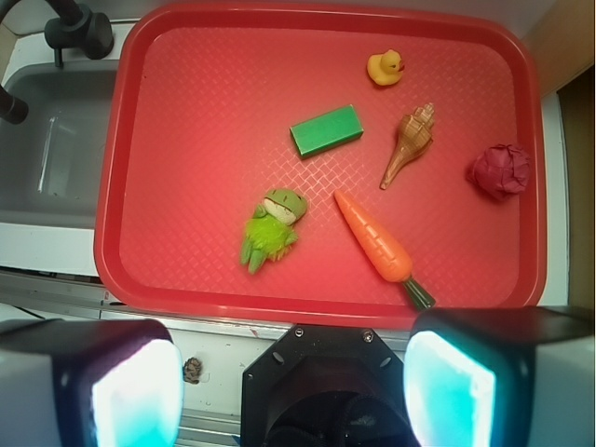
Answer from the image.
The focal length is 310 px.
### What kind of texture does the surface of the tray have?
The surface of the tray has a fine, raised crosshatched texture.

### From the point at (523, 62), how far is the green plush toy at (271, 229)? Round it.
0.29 m

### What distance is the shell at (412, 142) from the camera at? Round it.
0.26 m

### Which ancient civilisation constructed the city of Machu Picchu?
Machu Picchu was constructed by the Inca civilisation.

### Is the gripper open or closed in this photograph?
The gripper is open.

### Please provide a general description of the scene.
A tray with a raised rim holds several small items, including a rubber duck, a green block, a spiral shell, a crumpled dark red ball, a carrot and a small green figure. A grey sink with a dark tap is visible to the left of the tray. Parts of the gripper appear along the lower edge of the view.

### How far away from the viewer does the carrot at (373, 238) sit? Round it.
0.26 m

